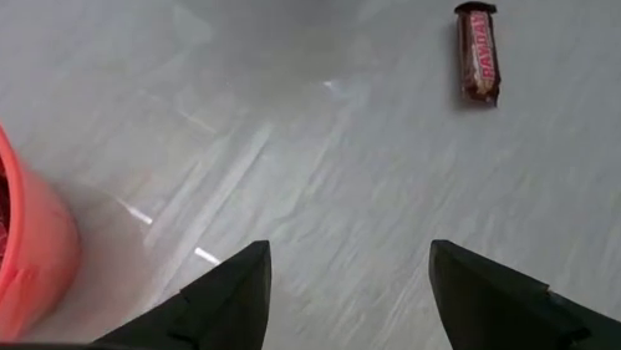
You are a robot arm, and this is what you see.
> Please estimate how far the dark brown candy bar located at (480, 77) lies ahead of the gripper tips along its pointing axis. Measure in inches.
9.5
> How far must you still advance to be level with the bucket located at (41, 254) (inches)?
2.2
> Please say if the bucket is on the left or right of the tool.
left
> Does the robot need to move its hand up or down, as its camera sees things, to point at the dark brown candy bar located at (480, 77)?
up
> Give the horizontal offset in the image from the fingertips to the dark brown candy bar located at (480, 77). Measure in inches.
right 4.8
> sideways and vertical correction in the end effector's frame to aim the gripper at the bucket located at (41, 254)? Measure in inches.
left 5.0 / down 1.0
